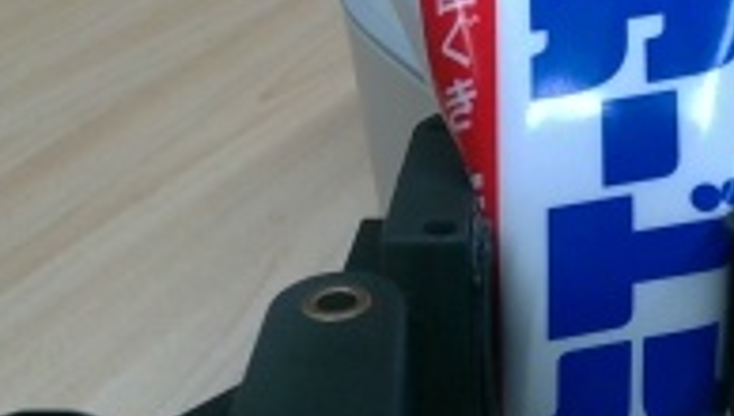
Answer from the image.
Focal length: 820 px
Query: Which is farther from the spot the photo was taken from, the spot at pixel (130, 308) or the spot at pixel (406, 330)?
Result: The spot at pixel (130, 308) is more distant.
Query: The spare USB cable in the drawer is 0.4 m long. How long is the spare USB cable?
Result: 0.4 m
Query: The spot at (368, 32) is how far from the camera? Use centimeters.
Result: Around 20.6 cm.
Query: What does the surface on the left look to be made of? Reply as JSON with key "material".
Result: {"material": "wood"}
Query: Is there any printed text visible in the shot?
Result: Yes, there is.
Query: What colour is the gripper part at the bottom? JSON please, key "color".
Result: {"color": "black"}
